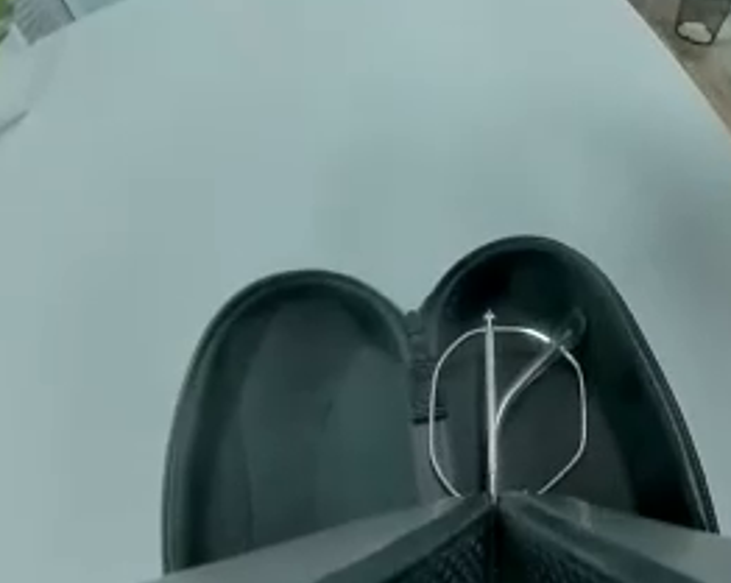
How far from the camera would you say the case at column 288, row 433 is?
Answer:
Roughly 138 mm.
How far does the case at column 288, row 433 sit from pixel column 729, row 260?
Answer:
Roughly 180 mm.
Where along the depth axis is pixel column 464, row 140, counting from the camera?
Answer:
Roughly 191 mm.
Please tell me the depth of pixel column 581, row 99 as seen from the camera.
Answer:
Roughly 189 mm.
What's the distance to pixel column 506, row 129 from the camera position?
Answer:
Roughly 189 mm.
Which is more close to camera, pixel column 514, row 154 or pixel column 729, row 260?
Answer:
Pixel column 729, row 260.
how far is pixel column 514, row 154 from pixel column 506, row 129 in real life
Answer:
Roughly 19 mm.
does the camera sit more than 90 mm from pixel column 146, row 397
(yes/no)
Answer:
Yes.
